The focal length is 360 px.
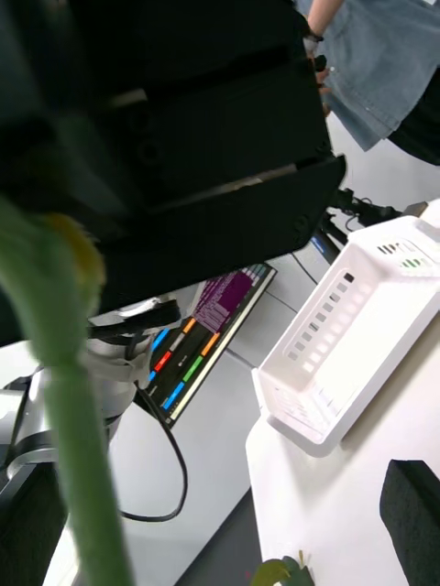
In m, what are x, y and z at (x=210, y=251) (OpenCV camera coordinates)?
(-0.001, -0.011, 0.092)

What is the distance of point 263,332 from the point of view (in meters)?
2.350

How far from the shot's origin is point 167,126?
0.259ft

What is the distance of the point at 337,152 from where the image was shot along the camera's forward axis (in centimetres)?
226.4

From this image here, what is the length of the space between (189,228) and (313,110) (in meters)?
0.040

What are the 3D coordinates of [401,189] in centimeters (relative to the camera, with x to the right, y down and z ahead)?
(118.8, -66.9, 228.9)

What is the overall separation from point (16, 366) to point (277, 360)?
182.3 cm

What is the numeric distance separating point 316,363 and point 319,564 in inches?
15.31

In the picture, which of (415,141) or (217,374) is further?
(217,374)

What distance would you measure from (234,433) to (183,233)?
254.9 cm

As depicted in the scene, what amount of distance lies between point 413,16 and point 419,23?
27 mm

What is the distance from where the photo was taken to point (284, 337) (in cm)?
75.6

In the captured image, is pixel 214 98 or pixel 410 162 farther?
pixel 410 162

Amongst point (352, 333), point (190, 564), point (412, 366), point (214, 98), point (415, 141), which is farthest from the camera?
point (190, 564)

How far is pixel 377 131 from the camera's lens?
4.169 feet

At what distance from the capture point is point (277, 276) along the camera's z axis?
7.654 feet

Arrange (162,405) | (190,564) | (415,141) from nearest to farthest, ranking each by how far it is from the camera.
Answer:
(415,141) → (162,405) → (190,564)

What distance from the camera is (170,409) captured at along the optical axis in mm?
1869

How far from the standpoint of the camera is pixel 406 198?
7.533 feet

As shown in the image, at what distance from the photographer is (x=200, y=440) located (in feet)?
8.032

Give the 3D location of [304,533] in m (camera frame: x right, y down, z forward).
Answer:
(0.119, 0.320, 0.476)

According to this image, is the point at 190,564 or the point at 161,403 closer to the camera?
the point at 161,403

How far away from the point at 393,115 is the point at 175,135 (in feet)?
4.615
